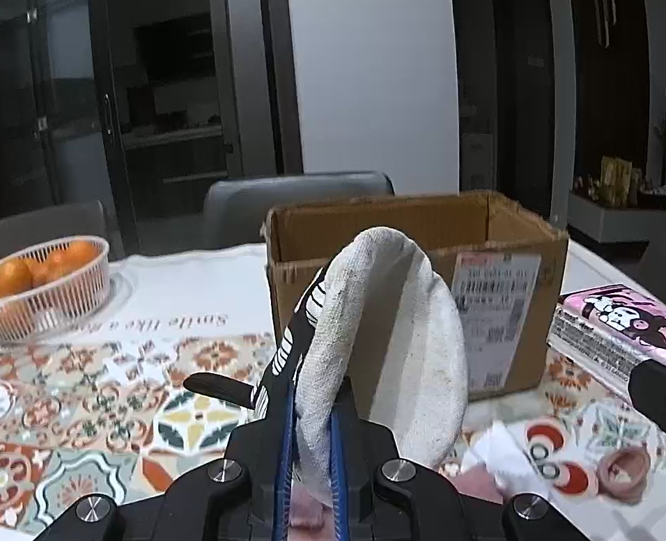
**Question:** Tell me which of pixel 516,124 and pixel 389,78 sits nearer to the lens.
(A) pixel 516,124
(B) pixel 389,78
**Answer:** B

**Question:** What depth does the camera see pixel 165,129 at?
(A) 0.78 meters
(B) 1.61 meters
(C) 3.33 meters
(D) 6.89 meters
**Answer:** C

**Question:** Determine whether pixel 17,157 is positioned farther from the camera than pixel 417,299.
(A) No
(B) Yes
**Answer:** B

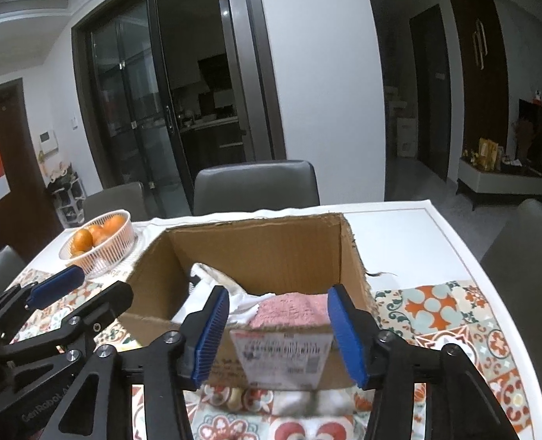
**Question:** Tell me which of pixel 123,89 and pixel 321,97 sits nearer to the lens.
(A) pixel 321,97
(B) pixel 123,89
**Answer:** A

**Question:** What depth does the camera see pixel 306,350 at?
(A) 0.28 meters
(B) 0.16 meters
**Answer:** B

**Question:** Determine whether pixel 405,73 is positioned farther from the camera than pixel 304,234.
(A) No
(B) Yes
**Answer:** B

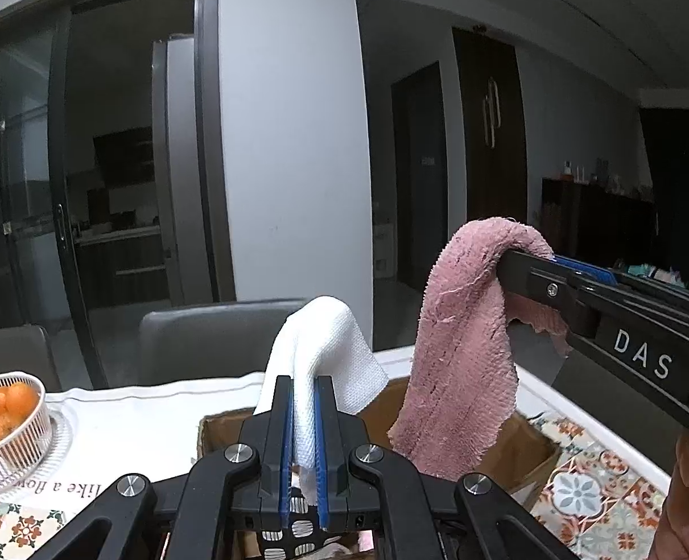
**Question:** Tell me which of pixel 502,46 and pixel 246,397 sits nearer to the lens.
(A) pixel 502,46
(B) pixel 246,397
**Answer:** B

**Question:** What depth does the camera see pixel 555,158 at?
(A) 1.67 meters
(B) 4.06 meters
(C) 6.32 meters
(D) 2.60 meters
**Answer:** D

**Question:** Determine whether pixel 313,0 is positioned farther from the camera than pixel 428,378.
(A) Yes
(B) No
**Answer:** A

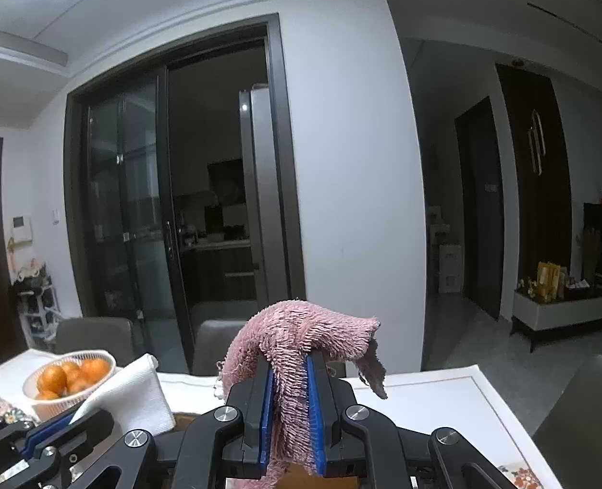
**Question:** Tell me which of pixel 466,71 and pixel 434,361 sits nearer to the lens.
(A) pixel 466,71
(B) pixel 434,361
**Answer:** B

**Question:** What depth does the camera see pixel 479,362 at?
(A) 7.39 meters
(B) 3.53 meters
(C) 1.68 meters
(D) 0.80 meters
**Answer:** C

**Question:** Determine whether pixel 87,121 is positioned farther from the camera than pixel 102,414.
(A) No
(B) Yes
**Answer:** B

